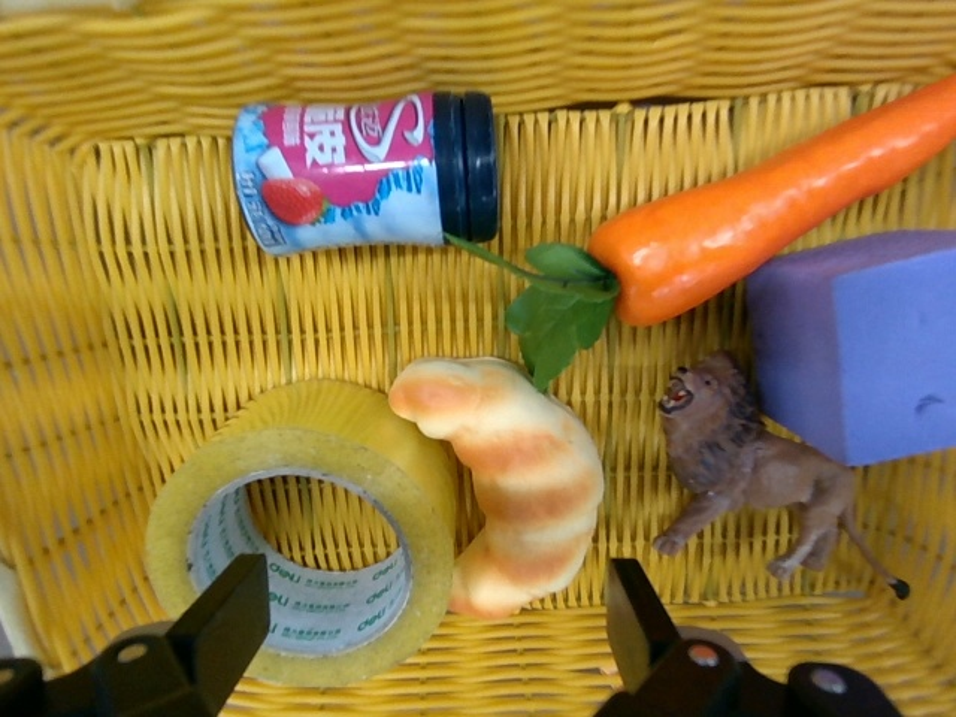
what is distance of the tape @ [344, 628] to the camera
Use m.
Depth: 0.230 m.

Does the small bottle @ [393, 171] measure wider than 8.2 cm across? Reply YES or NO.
NO

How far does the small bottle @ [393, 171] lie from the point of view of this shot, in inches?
Roughly 6.7 in from the viewpoint.

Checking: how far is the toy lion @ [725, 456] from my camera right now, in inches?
The toy lion @ [725, 456] sits about 8.4 in away.

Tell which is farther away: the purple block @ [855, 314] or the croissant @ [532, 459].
Looks like the croissant.

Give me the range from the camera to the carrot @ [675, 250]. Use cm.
Approximately 18.8 cm.

